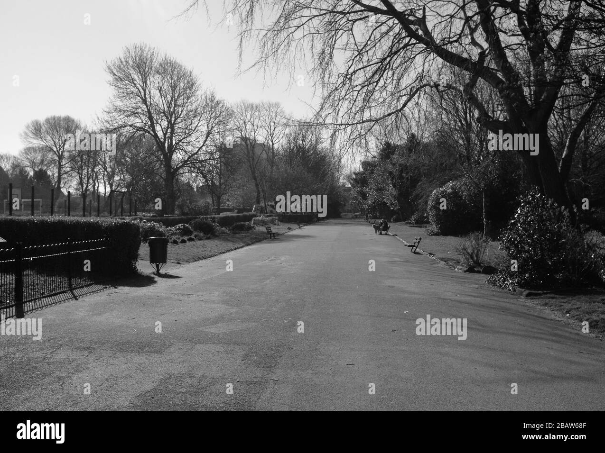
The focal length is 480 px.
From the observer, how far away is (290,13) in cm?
1247

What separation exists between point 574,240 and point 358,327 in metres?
6.94

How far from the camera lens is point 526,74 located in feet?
34.0

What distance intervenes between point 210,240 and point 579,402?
2434cm

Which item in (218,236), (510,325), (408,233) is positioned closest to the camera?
(510,325)

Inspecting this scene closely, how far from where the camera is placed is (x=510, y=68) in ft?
38.3

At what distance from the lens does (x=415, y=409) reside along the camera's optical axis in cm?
463

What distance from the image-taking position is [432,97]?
13.5 metres

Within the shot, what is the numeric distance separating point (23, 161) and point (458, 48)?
229 ft

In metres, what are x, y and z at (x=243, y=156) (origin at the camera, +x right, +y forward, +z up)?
(-8.89, 72.48, 10.56)

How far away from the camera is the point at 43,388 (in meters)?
5.10

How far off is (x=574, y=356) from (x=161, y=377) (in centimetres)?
545

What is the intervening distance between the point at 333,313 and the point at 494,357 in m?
3.37

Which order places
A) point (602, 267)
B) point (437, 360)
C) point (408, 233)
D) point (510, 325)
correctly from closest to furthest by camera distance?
point (437, 360) < point (510, 325) < point (602, 267) < point (408, 233)

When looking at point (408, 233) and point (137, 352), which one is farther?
point (408, 233)

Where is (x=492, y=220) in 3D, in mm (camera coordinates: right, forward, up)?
(12081, 30827, 407)

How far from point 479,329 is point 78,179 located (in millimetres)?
64042

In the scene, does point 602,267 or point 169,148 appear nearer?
point 602,267

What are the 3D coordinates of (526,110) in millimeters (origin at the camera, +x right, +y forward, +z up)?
(6146, 13265, 3177)

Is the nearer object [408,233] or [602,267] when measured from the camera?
[602,267]

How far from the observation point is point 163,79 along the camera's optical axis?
1627 inches

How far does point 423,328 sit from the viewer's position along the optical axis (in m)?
8.02

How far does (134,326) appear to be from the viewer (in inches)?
311
